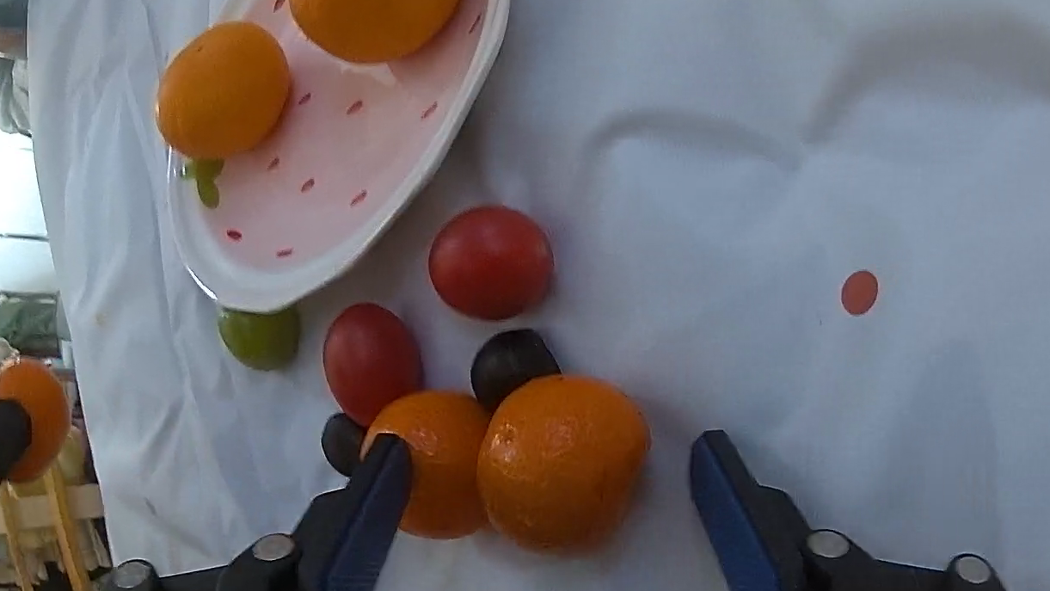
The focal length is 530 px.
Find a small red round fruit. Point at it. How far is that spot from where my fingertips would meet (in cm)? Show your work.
Where the fingertips would meet: at (555, 452), depth: about 12.9 cm
Small red round fruit: at (488, 260), depth: about 13.0 cm
Ahead = object depth - fingertip depth = 13.0 - 12.9 = 0.1 cm
Right of the fingertips: about -1.7 cm
Down from the fingertips: about -4.8 cm
Straight-line distance = sqrt(ahead^2 + right^2 + down^2) = sqrt(0.1^2 + (-1.7)^2 + (-4.8)^2) = 5.1 cm
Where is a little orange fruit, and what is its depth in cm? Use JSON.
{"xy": [564, 446], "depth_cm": 10.6}
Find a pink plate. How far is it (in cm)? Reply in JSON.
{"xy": [364, 136], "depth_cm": 18.2}
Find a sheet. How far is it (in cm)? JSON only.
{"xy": [870, 93], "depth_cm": 10.4}
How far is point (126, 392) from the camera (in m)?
0.230
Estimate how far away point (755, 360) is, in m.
0.115
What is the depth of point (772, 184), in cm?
11.6
